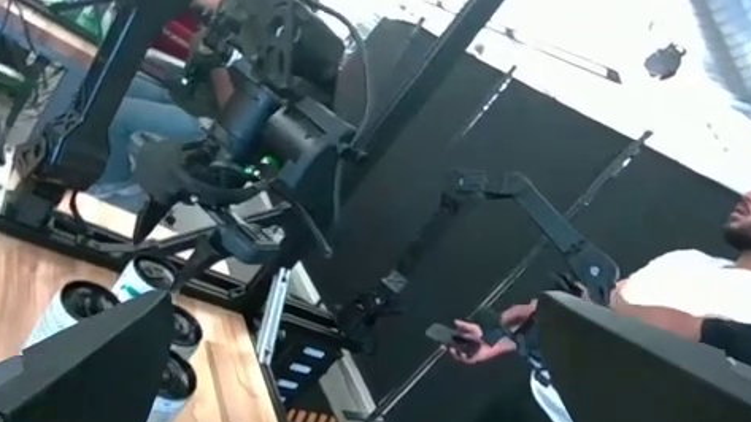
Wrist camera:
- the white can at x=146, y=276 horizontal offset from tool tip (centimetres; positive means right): -17
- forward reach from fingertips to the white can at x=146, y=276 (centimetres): 36
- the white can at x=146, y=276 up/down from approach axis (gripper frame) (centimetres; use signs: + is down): 16
